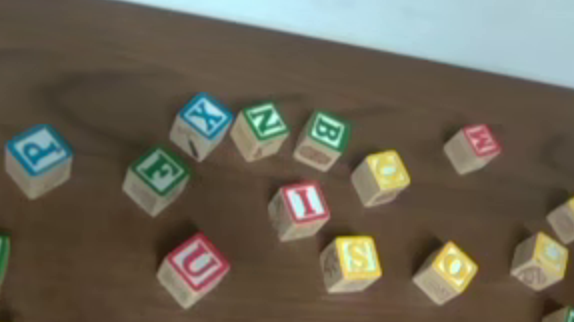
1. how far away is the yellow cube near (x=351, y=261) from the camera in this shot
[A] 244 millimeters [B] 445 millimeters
B
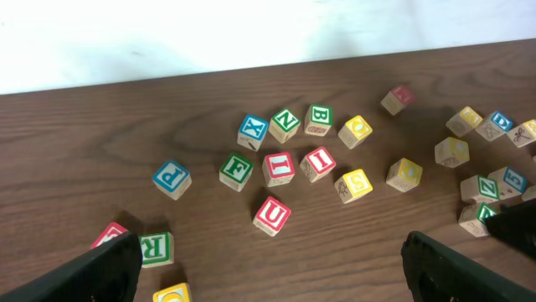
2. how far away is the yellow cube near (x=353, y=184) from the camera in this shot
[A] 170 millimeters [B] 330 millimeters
B
